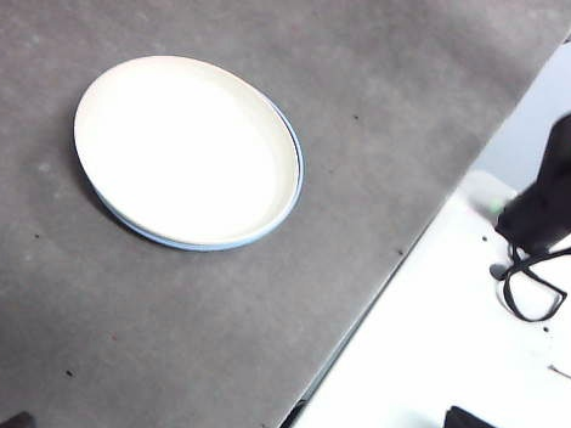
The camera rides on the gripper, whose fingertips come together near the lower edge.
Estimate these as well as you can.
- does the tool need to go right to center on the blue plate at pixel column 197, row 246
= No
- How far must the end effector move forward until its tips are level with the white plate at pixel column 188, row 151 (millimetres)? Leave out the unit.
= 430
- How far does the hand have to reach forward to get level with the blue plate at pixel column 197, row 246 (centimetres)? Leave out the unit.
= 35.3
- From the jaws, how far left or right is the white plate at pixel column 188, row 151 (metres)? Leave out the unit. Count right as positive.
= -0.052
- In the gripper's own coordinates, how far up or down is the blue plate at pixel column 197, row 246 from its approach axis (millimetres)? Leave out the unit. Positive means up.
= -58
